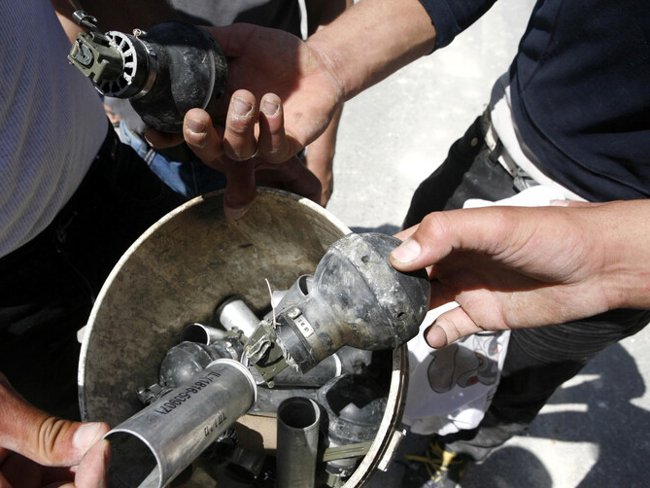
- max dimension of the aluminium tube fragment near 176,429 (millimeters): 120
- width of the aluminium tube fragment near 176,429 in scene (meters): 0.05
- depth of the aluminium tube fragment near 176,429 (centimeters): 39
